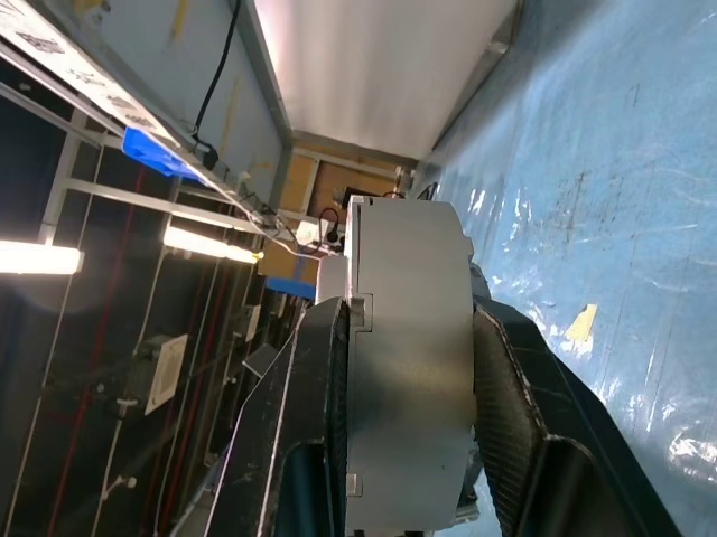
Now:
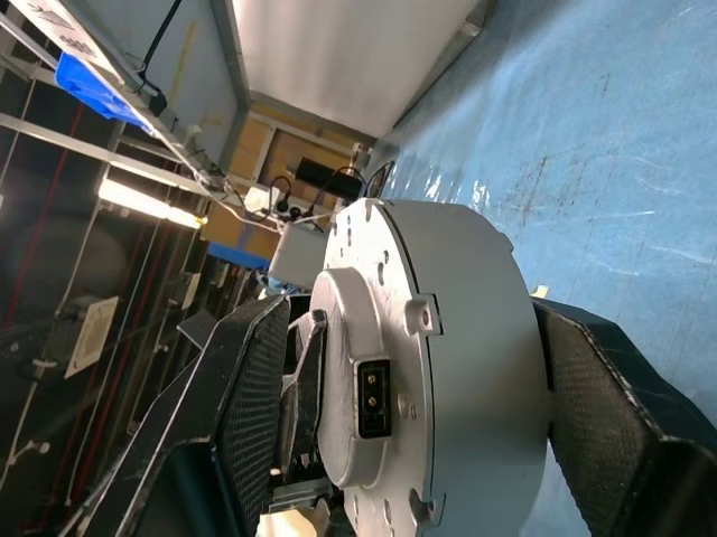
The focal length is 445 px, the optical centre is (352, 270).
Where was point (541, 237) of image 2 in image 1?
[586, 255]
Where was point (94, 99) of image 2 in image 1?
[155, 160]
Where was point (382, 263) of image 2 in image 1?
moved
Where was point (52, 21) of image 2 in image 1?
[118, 105]
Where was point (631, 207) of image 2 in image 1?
[672, 221]
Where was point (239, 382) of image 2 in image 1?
on the gripper
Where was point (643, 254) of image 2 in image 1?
[689, 269]
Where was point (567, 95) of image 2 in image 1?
[599, 109]
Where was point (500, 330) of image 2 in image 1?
moved
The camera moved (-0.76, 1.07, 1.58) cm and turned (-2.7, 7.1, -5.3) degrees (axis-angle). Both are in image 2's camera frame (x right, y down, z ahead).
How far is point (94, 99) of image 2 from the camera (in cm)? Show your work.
Same point in image 1: (155, 160)
Lens distortion: small
With the camera's turn undone = (155, 160) rotated by (2.7, -7.1, 5.3) degrees = (95, 107)
Parallax in y = 107 − 99 = 8 px, too small to triangulate
Estimated depth ≈ 63.1 cm
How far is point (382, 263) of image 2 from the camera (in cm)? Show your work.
Same point in image 1: it moved, so can't triangulate
Estimated depth ≈ 9.6 cm
